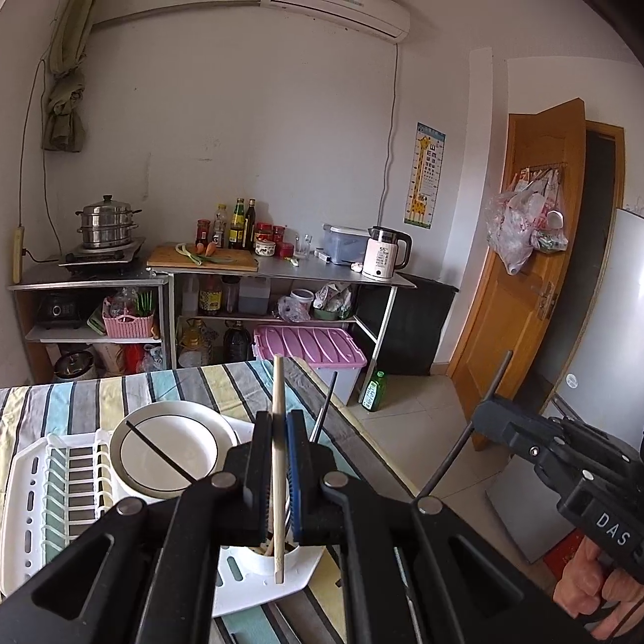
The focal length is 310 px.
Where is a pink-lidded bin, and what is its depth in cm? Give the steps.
Position in the image: (327, 349)
Edges: (266, 324), (358, 374)
Size in the image = sqrt((358 - 266)^2 + (374 - 324)^2) = 105 px
Actual size: about 55.6 cm
Depth = focal length * actual size / size in the image = 310 * 55.6 / 105 = 164.2 cm
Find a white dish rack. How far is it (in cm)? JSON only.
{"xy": [63, 484], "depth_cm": 30.1}
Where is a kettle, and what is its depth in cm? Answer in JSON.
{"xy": [382, 244], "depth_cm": 124.9}
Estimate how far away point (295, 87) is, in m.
1.191
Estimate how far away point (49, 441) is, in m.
0.335
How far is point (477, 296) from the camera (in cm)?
174.9
